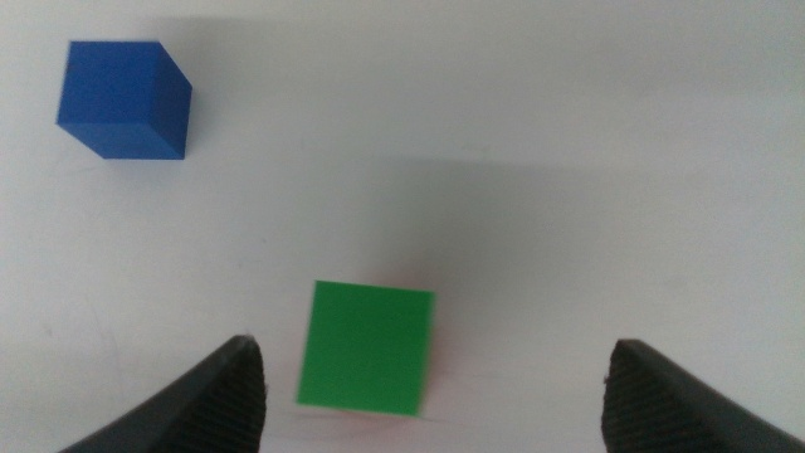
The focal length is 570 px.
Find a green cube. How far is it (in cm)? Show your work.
Pixel: (365, 366)
Edge pixels: (359, 409), (372, 286)
Size in pixels = √((372 − 359)² + (409 − 286)²) = 124 px
True size ≈ 4.9 cm
Depth = focal length × true size ÷ size in pixels = 570 × 4.9 ÷ 124 = 22.5 cm
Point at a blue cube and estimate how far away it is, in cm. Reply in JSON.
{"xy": [123, 108], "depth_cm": 31.0}
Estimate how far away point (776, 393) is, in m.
0.32
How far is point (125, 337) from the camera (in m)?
0.33
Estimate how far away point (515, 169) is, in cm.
35.7
